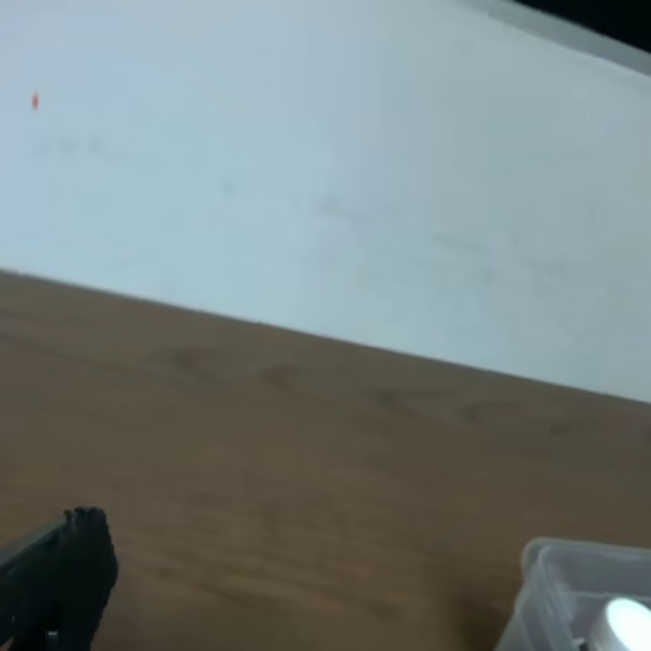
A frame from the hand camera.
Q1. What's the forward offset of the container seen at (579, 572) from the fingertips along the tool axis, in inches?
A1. ~6.3 in

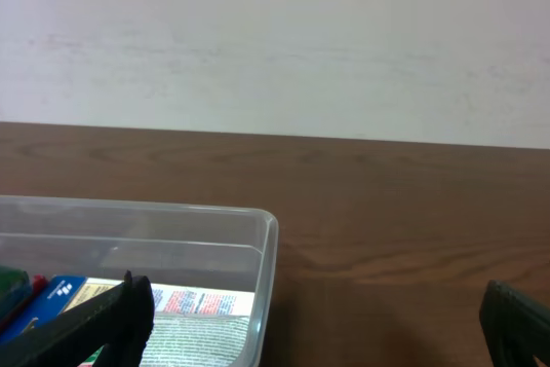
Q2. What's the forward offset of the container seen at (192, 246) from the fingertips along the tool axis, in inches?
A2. ~6.5 in

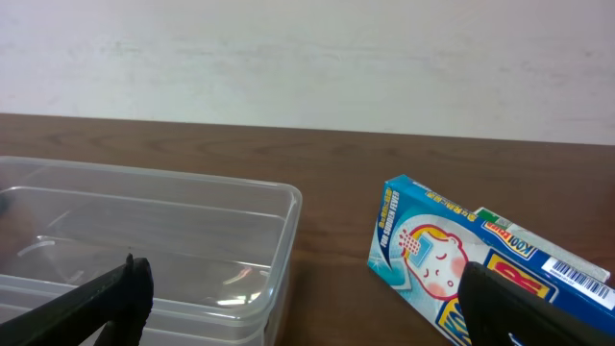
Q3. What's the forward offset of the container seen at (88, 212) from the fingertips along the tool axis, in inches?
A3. ~7.8 in

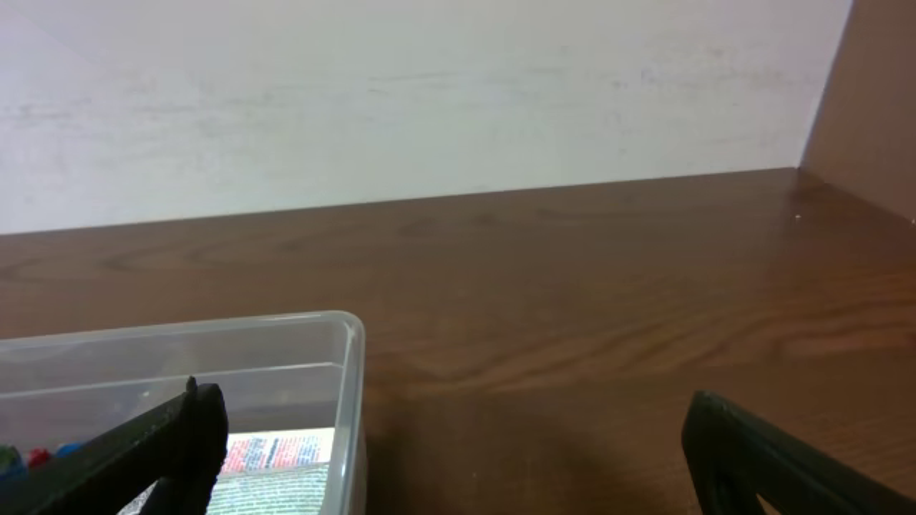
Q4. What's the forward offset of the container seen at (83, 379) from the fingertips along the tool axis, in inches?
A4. ~5.9 in

